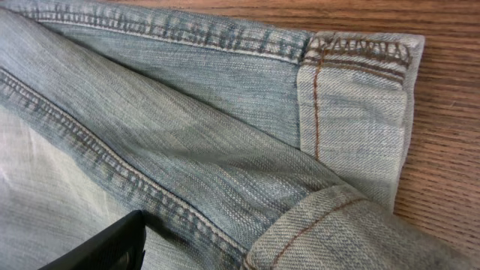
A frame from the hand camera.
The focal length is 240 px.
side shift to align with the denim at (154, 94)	left by 38 millimeters
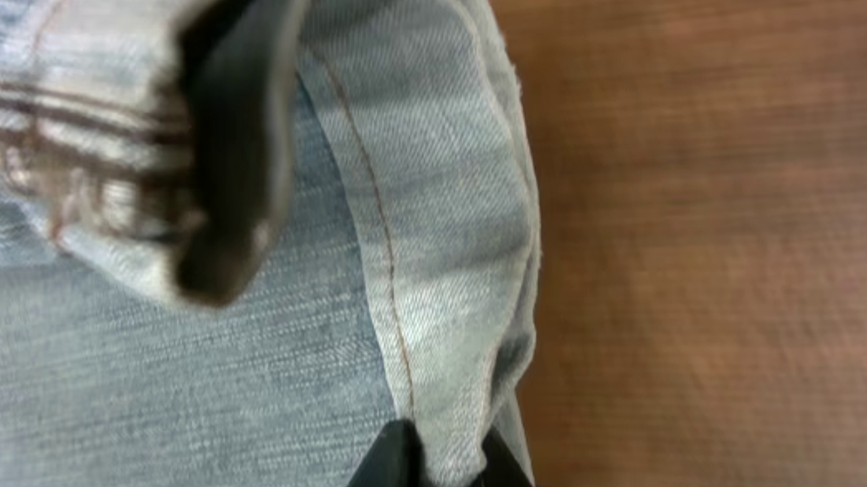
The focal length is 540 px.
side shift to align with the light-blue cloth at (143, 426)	left by 69 millimeters
